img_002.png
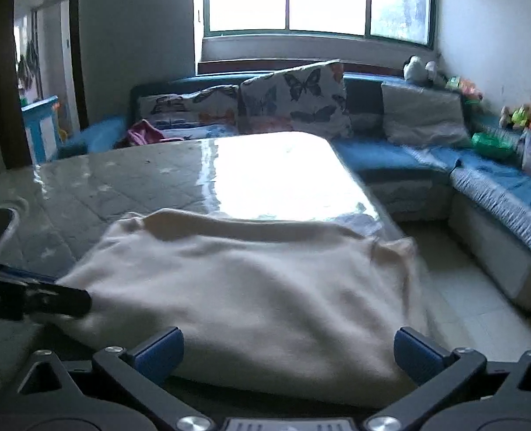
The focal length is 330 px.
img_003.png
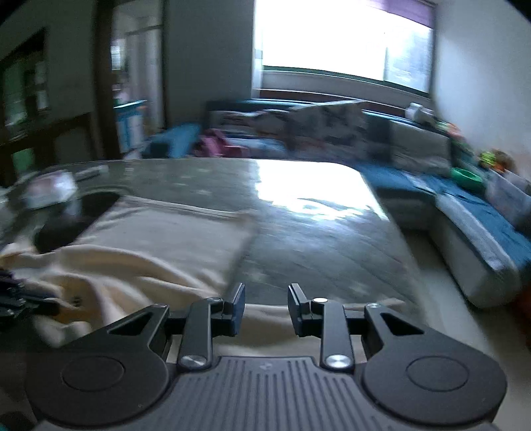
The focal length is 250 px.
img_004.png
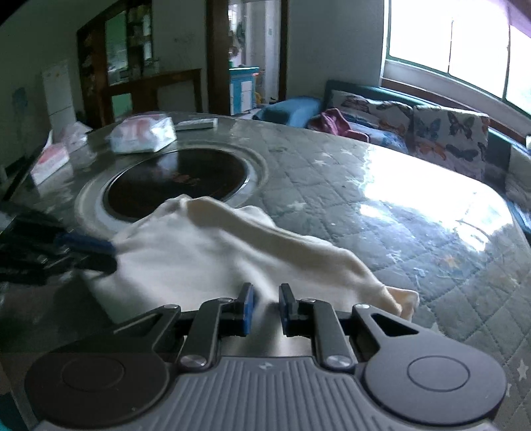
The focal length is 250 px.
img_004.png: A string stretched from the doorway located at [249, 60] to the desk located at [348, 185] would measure 437 centimetres.
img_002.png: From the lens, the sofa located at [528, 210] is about 101 centimetres away.
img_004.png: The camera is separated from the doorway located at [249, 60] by 357 centimetres.
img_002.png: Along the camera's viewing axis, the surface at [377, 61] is 252 centimetres out.
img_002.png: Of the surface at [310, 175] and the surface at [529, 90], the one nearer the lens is the surface at [310, 175].
